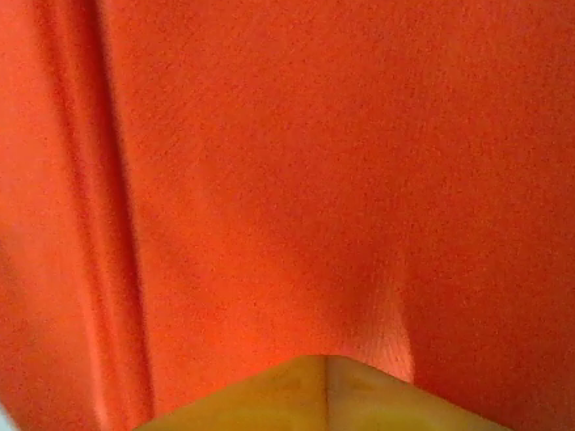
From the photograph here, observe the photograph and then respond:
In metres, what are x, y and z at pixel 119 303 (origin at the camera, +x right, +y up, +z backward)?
(-0.048, -0.025, -0.151)

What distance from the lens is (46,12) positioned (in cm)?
12.0

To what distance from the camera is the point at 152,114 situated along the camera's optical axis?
0.347 ft

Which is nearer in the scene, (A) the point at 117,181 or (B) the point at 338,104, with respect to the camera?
(B) the point at 338,104

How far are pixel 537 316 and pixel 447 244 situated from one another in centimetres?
1.7

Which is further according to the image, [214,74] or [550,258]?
[214,74]

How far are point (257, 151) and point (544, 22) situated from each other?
0.052 meters

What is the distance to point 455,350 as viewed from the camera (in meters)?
0.087

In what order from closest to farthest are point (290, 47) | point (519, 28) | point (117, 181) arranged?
point (519, 28)
point (290, 47)
point (117, 181)

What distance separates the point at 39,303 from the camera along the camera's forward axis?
0.187 m

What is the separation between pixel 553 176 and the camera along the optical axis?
69 millimetres

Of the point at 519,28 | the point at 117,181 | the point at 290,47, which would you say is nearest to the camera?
the point at 519,28

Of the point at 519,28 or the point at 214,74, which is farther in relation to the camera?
the point at 214,74

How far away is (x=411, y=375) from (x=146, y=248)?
69mm

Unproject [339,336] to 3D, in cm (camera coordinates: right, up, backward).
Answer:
(1.0, -2.4, -10.1)

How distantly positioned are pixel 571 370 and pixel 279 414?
4.6 cm

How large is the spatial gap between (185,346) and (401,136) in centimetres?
8.5

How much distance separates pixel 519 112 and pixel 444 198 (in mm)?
17

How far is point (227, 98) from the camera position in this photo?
3.72 inches

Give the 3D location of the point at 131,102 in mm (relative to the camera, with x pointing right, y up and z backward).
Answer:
(-32, 23, -107)

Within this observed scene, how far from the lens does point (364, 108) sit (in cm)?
8.1

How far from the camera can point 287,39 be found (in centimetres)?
8.3

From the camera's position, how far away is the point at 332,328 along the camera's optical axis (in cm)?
10.2
